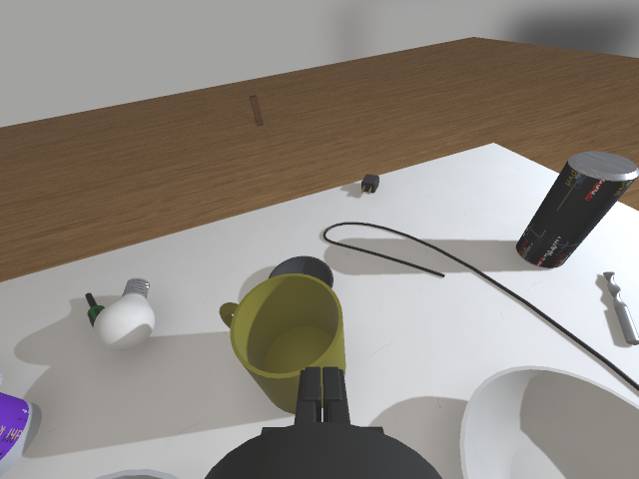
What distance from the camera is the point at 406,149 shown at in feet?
6.298

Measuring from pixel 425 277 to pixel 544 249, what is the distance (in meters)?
0.139

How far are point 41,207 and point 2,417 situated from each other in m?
2.329

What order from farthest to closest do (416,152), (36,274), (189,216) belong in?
(416,152), (189,216), (36,274)

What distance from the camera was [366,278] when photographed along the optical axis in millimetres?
345

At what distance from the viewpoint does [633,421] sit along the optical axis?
0.627 feet

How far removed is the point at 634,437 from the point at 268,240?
0.410 meters

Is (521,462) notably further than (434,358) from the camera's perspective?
No

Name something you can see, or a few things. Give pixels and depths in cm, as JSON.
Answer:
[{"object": "mug", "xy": [287, 333], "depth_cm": 29.7}, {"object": "can", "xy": [575, 207], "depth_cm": 26.8}, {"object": "bulb", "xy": [126, 318], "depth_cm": 27.7}, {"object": "charger", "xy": [369, 184], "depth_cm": 46.9}]

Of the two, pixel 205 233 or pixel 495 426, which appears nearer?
pixel 495 426

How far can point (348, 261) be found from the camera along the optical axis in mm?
369

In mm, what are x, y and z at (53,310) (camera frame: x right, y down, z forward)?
(-363, 97, 356)

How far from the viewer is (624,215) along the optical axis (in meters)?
0.383

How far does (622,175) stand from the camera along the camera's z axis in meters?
0.238

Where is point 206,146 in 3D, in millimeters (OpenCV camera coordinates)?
(-999, -823, 2306)

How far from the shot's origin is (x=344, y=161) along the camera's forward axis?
6.165 feet

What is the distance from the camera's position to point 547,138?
1.840 metres

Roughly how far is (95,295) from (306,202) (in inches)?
13.60
